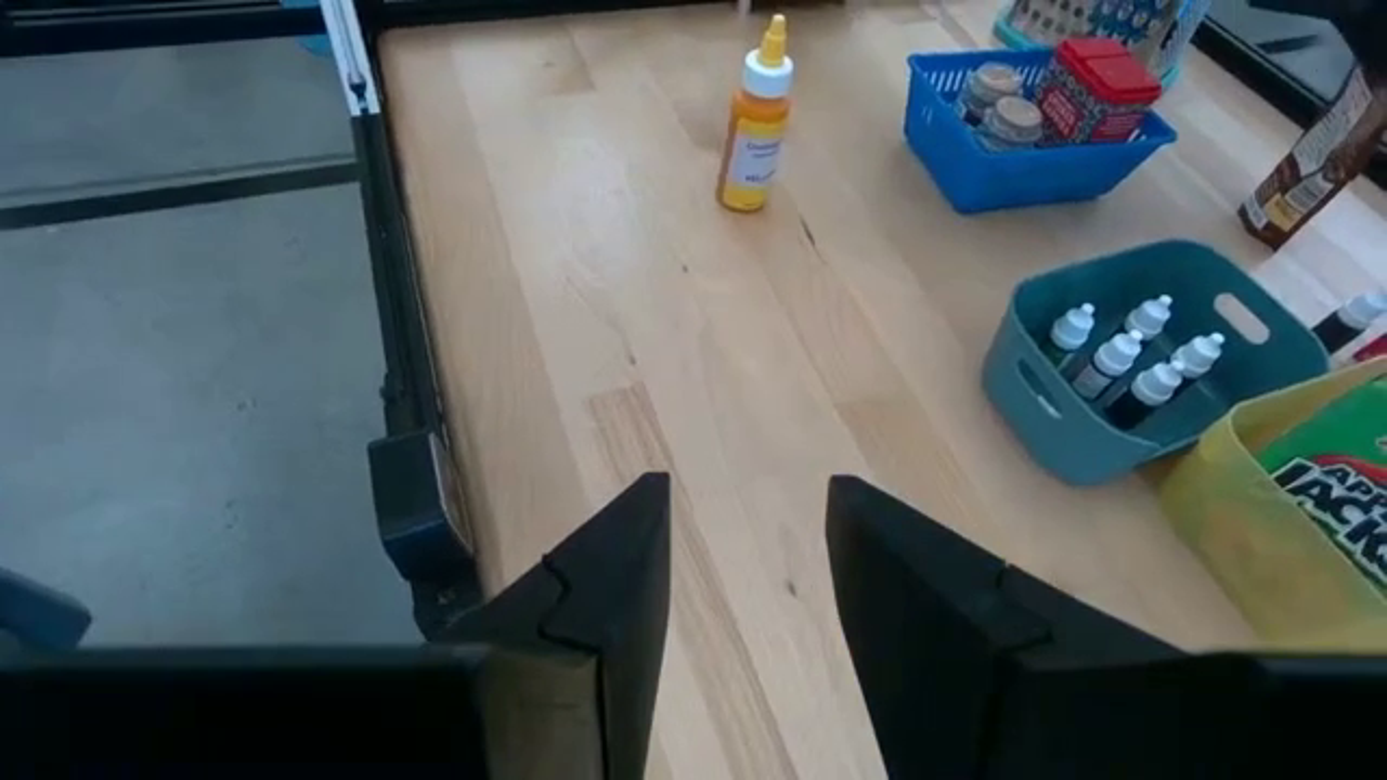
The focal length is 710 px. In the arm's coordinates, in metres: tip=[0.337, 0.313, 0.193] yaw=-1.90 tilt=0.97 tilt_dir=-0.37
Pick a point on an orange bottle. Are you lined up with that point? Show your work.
Orange bottle: pixel (768, 74)
Going straight down, the gripper lands at: (682, 733)
Offset right in the image ≈ 0.040 m
Offset up in the image ≈ 0.313 m
Image right, in the arm's axes = (cos(yaw), sin(yaw)) = (cos(-1.90), sin(-1.90)) = (-0.323, -0.946)
Image up, in the arm's axes = (-sin(yaw), cos(yaw)) = (0.946, -0.323)
Move = offset right * image right + offset up * image up = 0.040 * (-0.323, -0.946) + 0.313 * (0.946, -0.323) = (0.283, -0.139) m
Goal = tip + move = (0.337, 0.313) + (0.283, -0.139) = (0.620, 0.174) m
Distance to move = sqrt(0.283^2 + (-0.139)^2) = 0.315 m
Lined up (within 0.02 m)? 0.315 >= 0.02, so no
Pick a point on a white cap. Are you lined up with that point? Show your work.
White cap: pixel (1149, 317)
Going straight down, the gripper lands at: (682, 733)
Offset right in the image ≈ 0.253 m
Offset up in the image ≈ 0.203 m
Image right, in the arm's axes = (cos(yaw), sin(yaw)) = (cos(-1.90), sin(-1.90)) = (-0.323, -0.946)
Image up, in the arm's axes = (-sin(yaw), cos(yaw)) = (0.946, -0.323)
Move = offset right * image right + offset up * image up = 0.253 * (-0.323, -0.946) + 0.203 * (0.946, -0.323) = (0.110, -0.305) m
Goal = tip + move = (0.337, 0.313) + (0.110, -0.305) = (0.447, 0.008) m
Distance to move = sqrt(0.110^2 + (-0.305)^2) = 0.324 m
Lined up (within 0.02 m)? 0.324 >= 0.02, so no
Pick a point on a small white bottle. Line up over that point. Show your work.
Small white bottle: pixel (1119, 349)
Going straight down, the gripper lands at: (682, 733)
Offset right in the image ≈ 0.226 m
Offset up in the image ≈ 0.178 m
Image right, in the arm's axes = (cos(yaw), sin(yaw)) = (cos(-1.90), sin(-1.90)) = (-0.323, -0.946)
Image up, in the arm's axes = (-sin(yaw), cos(yaw)) = (0.946, -0.323)
Move = offset right * image right + offset up * image up = 0.226 * (-0.323, -0.946) + 0.178 * (0.946, -0.323) = (0.095, -0.271) m
Goal = tip + move = (0.337, 0.313) + (0.095, -0.271) = (0.432, 0.042) m
Distance to move = sqrt(0.095^2 + (-0.271)^2) = 0.287 m
Lined up already (within 0.02 m)? 0.287 >= 0.02, so no
